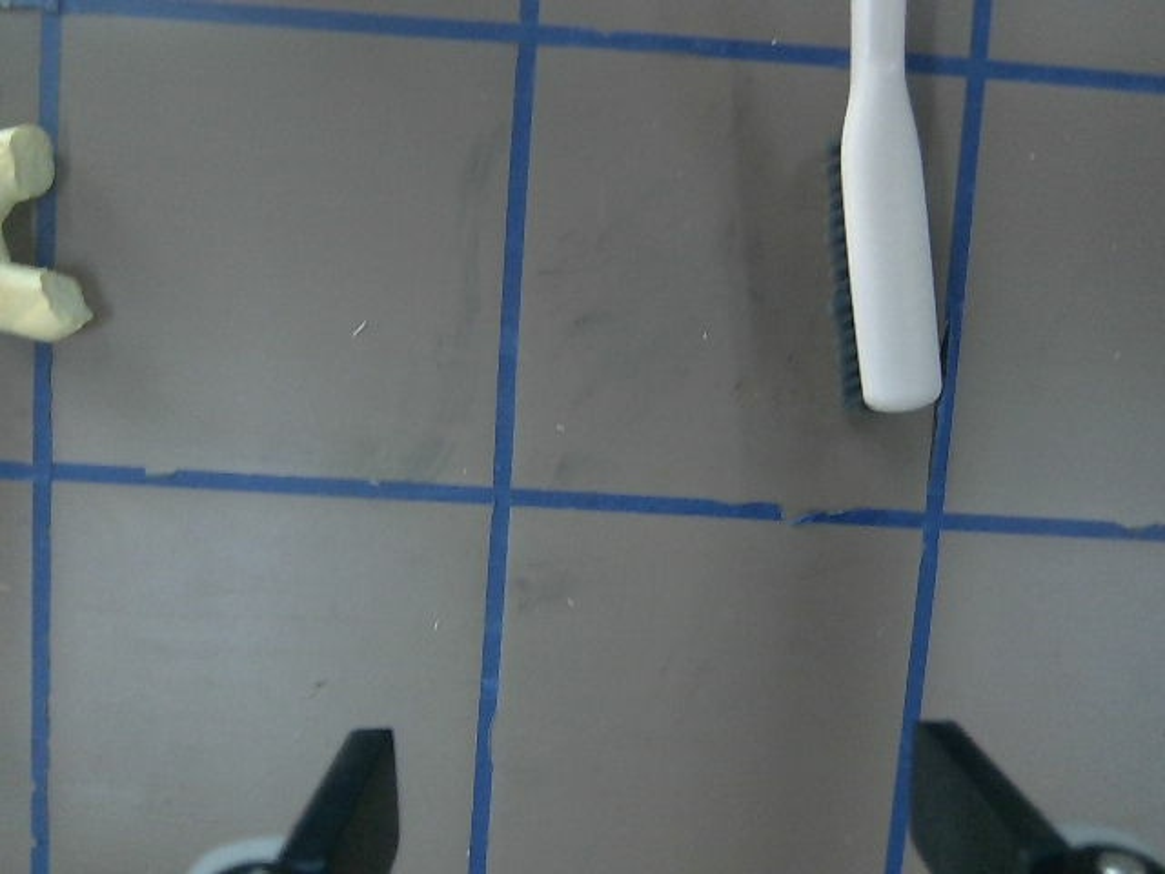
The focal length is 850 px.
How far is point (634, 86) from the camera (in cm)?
43.7
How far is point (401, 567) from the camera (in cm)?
46.1
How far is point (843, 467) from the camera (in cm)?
46.0
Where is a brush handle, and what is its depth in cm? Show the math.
Location: (883, 195)
Edges: (845, 208), (925, 201)
Size in pixels = √((925 - 845)² + (208 - 201)²) = 80 px
Real size ≈ 3.5 cm
Depth = focal length · real size / size in pixels = 850 · 3.5 / 80 = 37.2 cm
